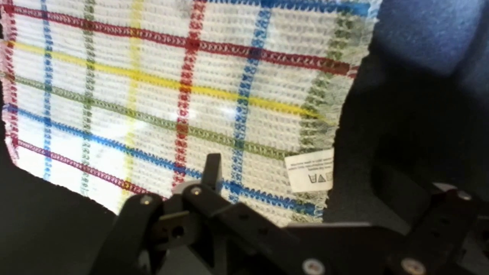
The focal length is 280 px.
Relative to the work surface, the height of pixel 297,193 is 0.0 cm.
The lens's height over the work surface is 16.3 cm.
